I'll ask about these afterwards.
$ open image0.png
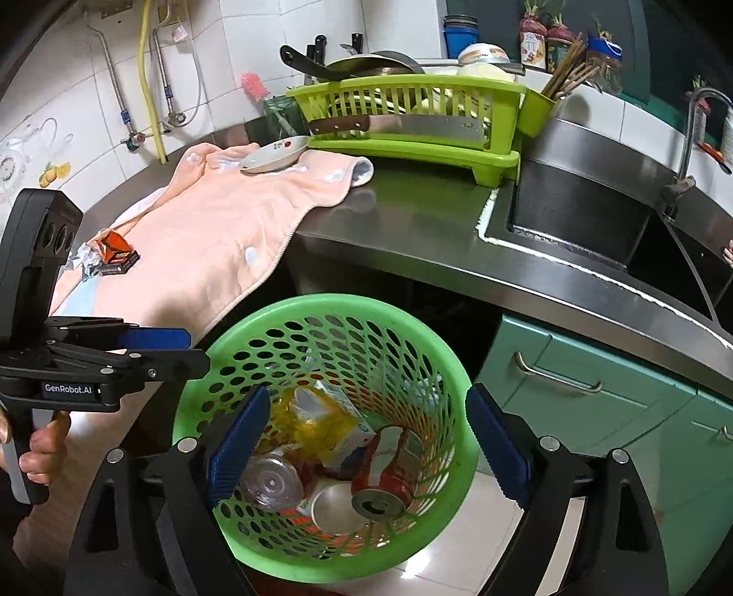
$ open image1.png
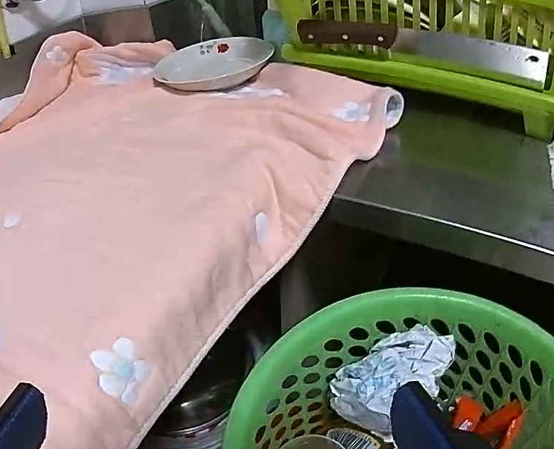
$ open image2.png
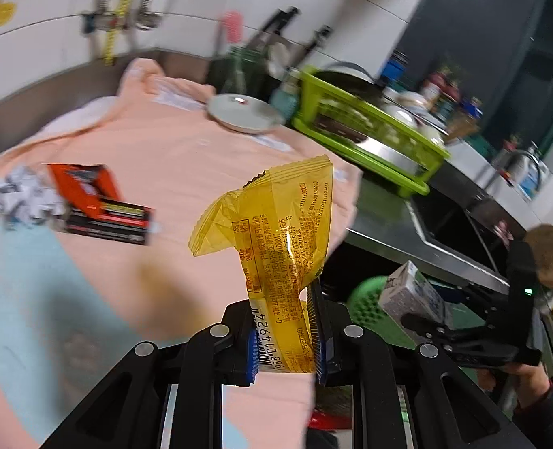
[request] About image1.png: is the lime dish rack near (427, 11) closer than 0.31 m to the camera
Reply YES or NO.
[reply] NO
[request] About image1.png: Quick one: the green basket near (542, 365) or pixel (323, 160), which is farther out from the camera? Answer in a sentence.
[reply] I'd go with pixel (323, 160).
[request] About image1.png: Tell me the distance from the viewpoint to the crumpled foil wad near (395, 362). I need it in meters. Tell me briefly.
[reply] Somewhere near 0.303 m.
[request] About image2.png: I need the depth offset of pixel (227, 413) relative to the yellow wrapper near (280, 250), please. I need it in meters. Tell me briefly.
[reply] 0.075 m more distance.
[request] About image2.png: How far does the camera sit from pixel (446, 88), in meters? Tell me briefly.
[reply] 0.665 m or so.
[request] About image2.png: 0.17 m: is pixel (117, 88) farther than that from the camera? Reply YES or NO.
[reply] YES
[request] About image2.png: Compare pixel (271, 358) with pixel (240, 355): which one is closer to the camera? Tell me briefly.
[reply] Looks like pixel (240, 355).
